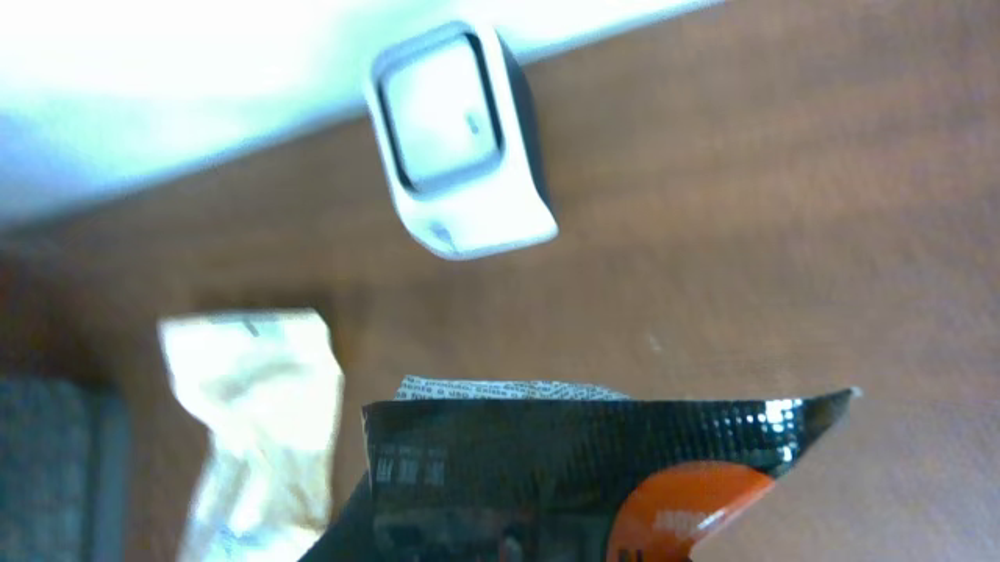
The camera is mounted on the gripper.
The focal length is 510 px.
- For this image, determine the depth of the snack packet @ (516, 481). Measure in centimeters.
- approx. 6 cm
